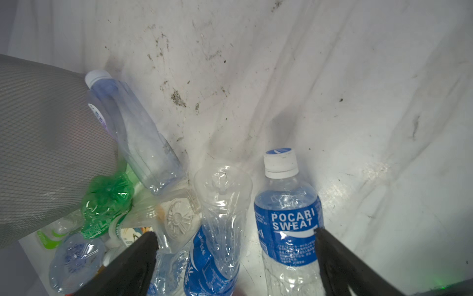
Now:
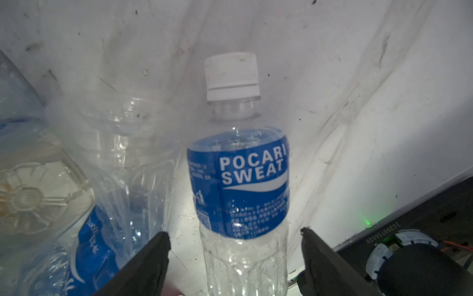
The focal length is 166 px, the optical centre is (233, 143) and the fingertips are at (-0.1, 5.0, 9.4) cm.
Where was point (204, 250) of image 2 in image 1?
[265, 268]
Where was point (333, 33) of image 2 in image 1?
[361, 118]
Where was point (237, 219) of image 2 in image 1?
[283, 251]
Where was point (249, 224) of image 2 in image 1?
[290, 257]
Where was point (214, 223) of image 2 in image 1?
[270, 251]
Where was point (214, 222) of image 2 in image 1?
[270, 250]
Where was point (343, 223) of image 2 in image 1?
[400, 276]
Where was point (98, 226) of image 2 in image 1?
[203, 238]
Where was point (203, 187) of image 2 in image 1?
[263, 228]
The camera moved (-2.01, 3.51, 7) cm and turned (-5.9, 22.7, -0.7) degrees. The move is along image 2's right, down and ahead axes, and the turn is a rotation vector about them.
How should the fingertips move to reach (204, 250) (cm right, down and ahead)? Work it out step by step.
Match in image 1: (265, 268)
Lens distortion: small
With the camera's turn undone = (265, 268) rotated by (5.9, -22.7, 0.7) degrees = (197, 243)
Disparity in x = 197 - 204 = -7 px, too small to triangulate
Estimated depth ~ 10.4 cm
Right of the camera ~ -1.8 cm
Down from the camera ~ 6.3 cm
Offset = (right, down, depth) - fingertips = (-1.8, 6.3, 10.4) - (-0.1, 5.0, 9.4) = (-1.7, 1.3, 1.0) cm
Between the fingers? maybe
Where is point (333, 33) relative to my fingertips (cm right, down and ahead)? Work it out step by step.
Match in image 1: (361, 118)
Lens distortion: small
With the camera's turn undone = (361, 118) rotated by (5.9, -22.7, 0.7) degrees = (279, 107)
Disparity in y = 107 - 33 = 74 px
Pixels from centre = 107 - 143 = -36 px
Depth = (focal length * move down - pixels from centre * move ahead) / disparity = (166 * 3.51 - (-36) * 7) / 74 = (582.66 - (-252)) / 74 = 834.66 / 74 = 11.3 cm
Right of the camera ~ 6.8 cm
Down from the camera ~ -7.0 cm
Offset = (right, down, depth) - fingertips = (6.8, -7.0, 11.3) - (-0.1, 5.0, 9.4) = (6.9, -12.0, 1.9) cm
Between the fingers? no
